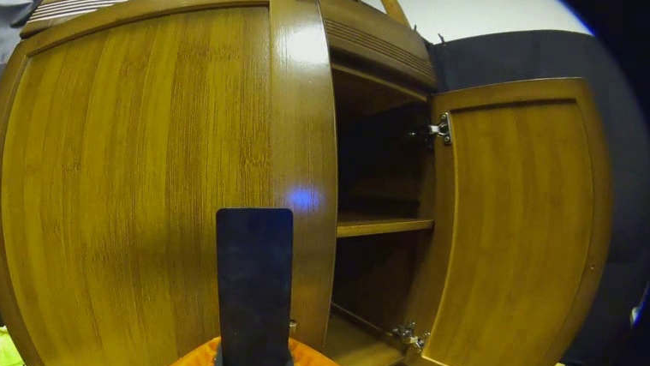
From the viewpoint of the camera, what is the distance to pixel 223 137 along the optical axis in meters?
0.129

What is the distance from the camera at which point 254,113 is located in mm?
136

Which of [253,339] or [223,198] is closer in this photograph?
[253,339]

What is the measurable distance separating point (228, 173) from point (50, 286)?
0.123 m

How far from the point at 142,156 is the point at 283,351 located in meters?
0.122

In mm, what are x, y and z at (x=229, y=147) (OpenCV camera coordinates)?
(-46, -21, 130)

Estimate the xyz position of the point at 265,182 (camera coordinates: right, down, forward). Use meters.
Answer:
(-0.030, -0.001, 0.136)

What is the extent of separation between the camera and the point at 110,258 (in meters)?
0.097

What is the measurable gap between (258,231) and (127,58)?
0.401 feet

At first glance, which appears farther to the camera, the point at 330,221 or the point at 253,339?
the point at 330,221

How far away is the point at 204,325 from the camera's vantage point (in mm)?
114

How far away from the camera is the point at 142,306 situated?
0.331ft

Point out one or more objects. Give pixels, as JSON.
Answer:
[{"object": "green plush toy", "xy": [6, 358]}]

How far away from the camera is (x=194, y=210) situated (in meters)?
0.119

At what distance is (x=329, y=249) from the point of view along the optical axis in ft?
0.487

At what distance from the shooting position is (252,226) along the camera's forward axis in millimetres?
95
